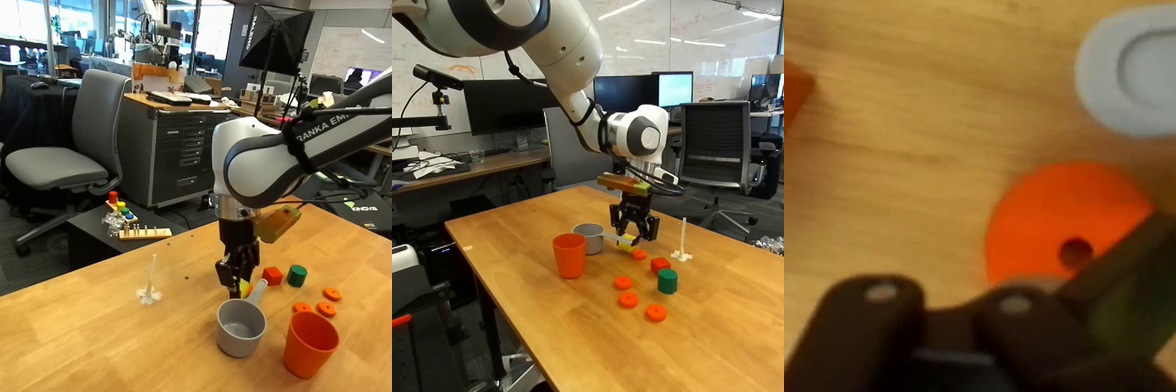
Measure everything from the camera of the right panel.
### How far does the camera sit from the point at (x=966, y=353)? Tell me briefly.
The point at (x=966, y=353) is at a depth of 11.1 centimetres.

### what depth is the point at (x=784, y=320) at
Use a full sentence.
The estimated depth of the point at (x=784, y=320) from the camera is 18.9 centimetres.

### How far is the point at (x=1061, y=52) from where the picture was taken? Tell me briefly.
The point at (x=1061, y=52) is at a depth of 17.6 centimetres.

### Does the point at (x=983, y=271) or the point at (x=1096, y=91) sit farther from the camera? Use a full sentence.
In terms of distance to the camera, between the point at (x=983, y=271) and the point at (x=1096, y=91) the larger belongs to the point at (x=983, y=271).

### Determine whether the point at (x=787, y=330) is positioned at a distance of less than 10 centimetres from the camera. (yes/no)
No

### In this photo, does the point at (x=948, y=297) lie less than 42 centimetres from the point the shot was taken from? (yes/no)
Yes

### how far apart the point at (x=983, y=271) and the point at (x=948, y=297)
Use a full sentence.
The vector from the point at (x=983, y=271) to the point at (x=948, y=297) has a length of 0.9 centimetres.

